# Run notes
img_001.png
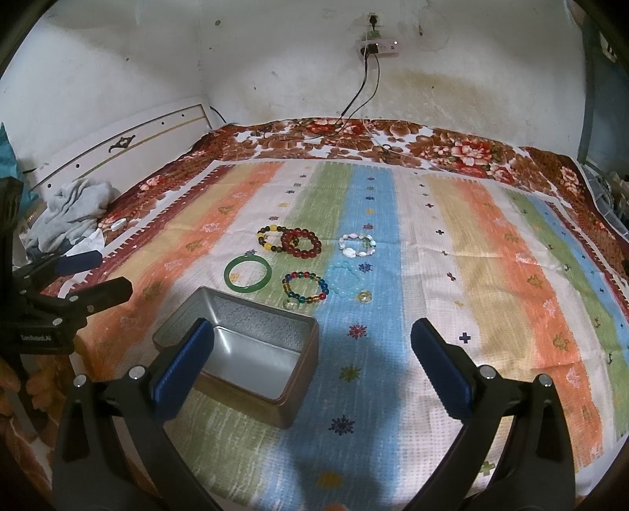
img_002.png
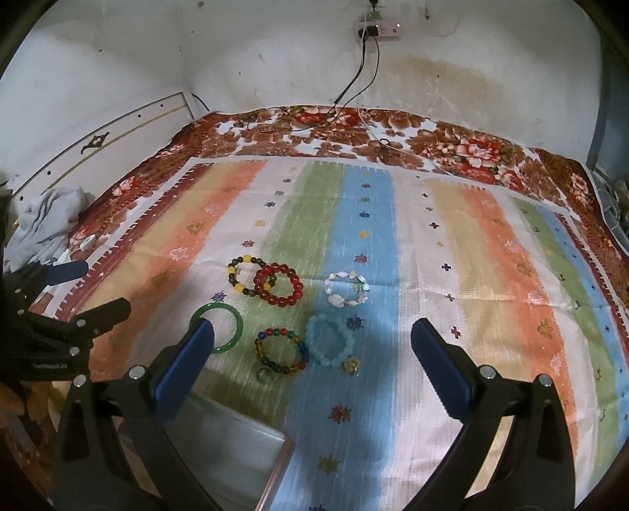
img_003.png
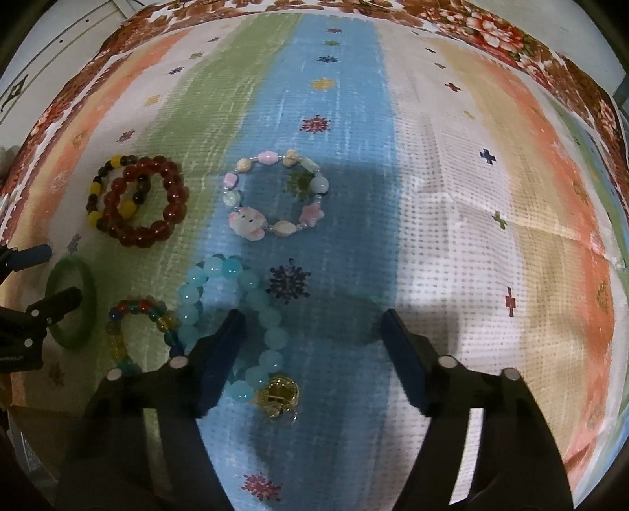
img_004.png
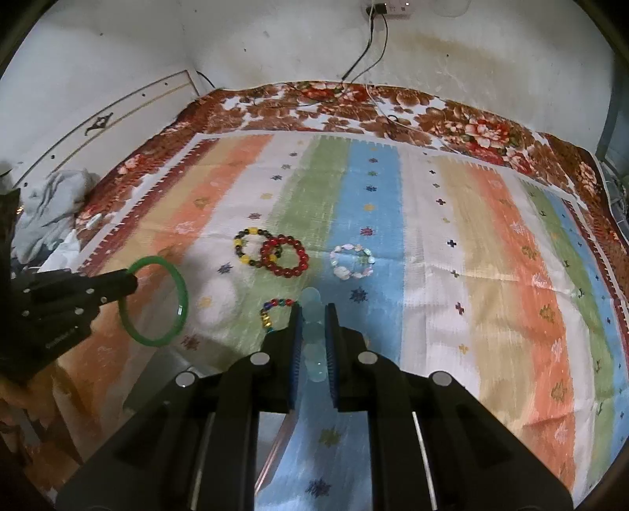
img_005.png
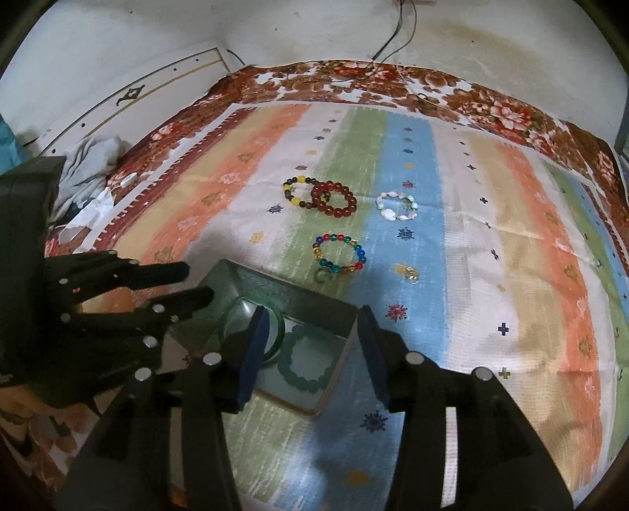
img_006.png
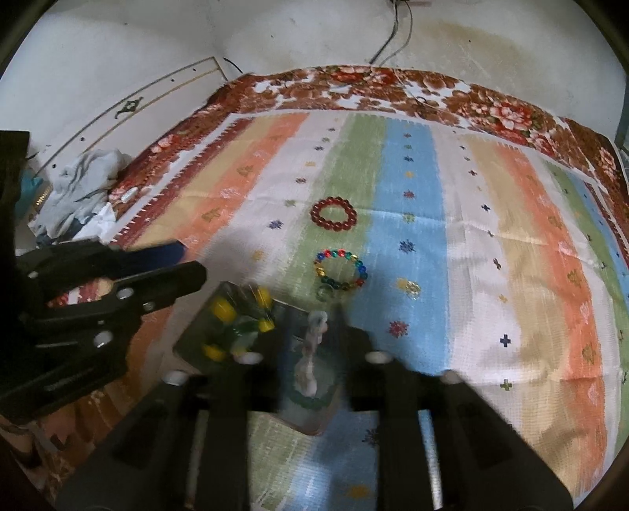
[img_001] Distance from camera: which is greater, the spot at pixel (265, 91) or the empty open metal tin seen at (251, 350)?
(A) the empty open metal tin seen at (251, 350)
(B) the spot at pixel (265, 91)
(B) the spot at pixel (265, 91)
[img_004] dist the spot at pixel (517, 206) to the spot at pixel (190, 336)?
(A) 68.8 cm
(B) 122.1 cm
(A) 68.8 cm
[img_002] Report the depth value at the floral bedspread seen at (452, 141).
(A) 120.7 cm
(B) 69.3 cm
(B) 69.3 cm
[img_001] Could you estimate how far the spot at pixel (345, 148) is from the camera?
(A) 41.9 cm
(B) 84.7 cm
(B) 84.7 cm
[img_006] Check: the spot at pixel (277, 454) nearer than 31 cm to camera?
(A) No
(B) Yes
(B) Yes
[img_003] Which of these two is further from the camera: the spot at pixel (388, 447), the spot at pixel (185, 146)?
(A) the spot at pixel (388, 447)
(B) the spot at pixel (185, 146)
(B) the spot at pixel (185, 146)
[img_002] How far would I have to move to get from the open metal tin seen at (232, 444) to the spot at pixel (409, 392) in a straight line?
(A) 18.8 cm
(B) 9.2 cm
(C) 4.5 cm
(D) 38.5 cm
(A) 18.8 cm
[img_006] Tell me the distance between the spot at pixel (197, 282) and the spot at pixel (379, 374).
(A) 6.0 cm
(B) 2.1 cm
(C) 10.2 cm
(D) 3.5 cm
(C) 10.2 cm
